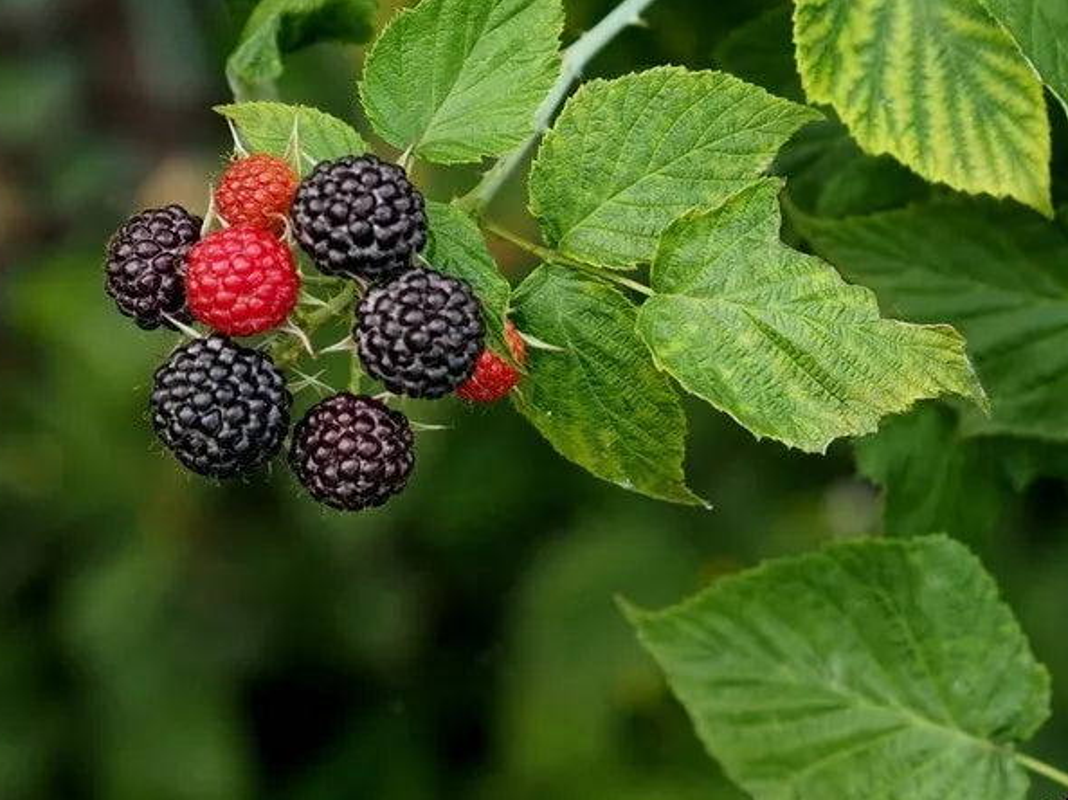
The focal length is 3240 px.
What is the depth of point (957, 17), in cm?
36.9
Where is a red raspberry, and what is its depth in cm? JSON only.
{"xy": [242, 281], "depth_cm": 32.4}
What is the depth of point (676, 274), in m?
0.340
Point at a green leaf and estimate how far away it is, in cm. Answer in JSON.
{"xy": [861, 700], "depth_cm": 39.5}
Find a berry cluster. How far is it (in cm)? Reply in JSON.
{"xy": [263, 296], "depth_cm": 32.5}
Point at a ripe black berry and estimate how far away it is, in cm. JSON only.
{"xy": [220, 408], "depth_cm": 32.2}
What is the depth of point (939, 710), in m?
0.393
